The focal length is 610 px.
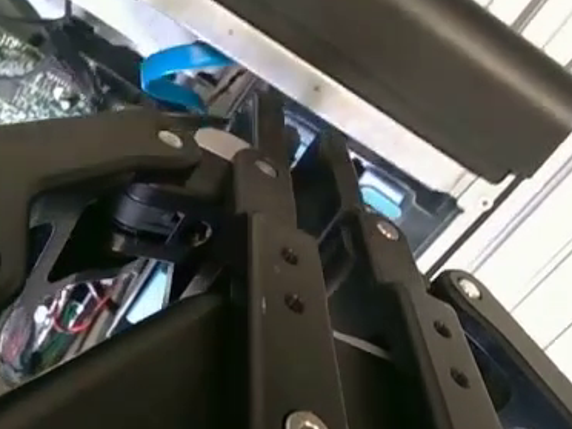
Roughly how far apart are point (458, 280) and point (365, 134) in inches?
2.56

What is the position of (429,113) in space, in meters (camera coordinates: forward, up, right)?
(0.170, 0.029, 0.040)

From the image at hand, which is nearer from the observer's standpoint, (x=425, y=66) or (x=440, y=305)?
(x=440, y=305)

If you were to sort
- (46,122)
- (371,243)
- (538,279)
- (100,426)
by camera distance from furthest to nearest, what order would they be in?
(538,279) → (371,243) → (46,122) → (100,426)

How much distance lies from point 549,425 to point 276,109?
0.09 meters

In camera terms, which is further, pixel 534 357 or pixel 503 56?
pixel 503 56

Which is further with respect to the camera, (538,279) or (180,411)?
(538,279)

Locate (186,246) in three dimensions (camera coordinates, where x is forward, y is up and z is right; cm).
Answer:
(11.6, -0.6, -1.9)

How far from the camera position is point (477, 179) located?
0.592ft

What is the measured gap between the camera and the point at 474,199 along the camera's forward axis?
0.18 meters

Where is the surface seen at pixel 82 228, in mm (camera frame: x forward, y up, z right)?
(105, -2, -35)

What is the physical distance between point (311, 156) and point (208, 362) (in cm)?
8.5

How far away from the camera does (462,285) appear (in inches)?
4.74

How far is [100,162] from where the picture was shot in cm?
9.8

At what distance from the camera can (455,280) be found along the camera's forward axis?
0.12m

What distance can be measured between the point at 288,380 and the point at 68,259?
48 millimetres

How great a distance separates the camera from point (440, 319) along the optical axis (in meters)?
0.10

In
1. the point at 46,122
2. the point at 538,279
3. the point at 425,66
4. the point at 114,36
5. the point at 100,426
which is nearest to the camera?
the point at 100,426

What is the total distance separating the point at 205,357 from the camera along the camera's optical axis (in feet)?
0.26

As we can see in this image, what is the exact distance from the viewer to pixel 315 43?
16.2 cm

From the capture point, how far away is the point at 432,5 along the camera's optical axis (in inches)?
6.35

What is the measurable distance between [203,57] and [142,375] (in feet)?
0.39

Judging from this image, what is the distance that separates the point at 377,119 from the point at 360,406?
0.340ft
